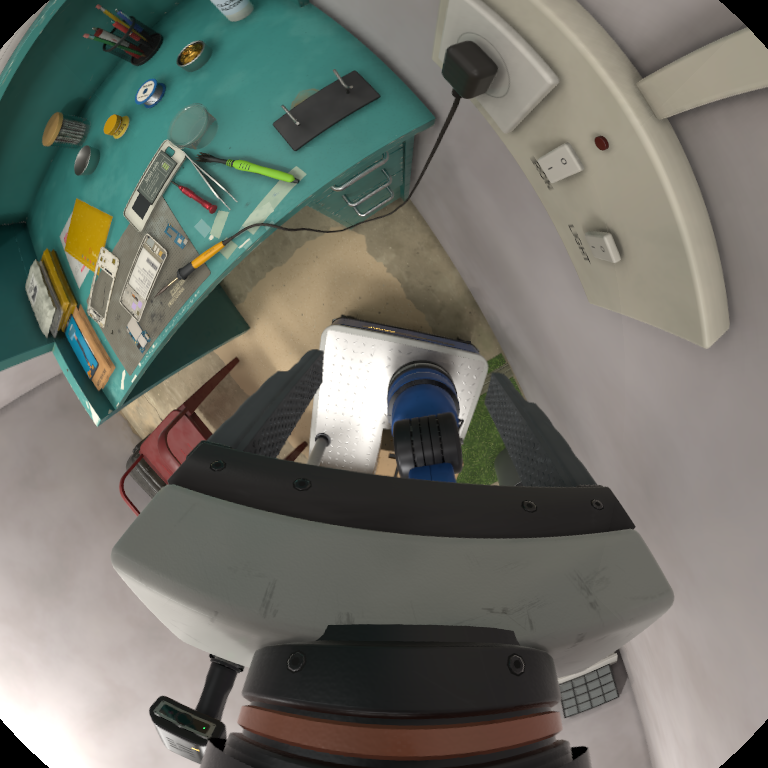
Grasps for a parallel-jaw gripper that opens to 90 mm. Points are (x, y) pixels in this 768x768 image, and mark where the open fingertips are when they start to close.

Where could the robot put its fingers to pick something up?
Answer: [[91, 177], [98, 145]]

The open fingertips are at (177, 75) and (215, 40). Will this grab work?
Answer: Yes

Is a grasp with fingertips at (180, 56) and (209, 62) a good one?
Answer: Yes

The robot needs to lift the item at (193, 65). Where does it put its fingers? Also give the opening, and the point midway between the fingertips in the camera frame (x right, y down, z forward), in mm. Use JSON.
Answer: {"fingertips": [[179, 73], [212, 42]], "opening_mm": 78, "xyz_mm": [-312, -542, 224]}

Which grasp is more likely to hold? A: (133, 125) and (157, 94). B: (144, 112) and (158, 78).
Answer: B

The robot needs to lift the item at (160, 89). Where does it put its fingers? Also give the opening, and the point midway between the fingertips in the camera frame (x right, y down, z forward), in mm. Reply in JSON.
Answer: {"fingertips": [[141, 112], [165, 78]], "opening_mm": 74, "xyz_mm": [-403, -504, 248]}

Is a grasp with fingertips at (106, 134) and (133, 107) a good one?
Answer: Yes

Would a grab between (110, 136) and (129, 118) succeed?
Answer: Yes

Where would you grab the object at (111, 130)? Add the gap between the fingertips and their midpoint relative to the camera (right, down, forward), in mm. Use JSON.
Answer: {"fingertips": [[109, 138], [131, 117]], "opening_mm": 66, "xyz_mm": [-485, -470, 265]}

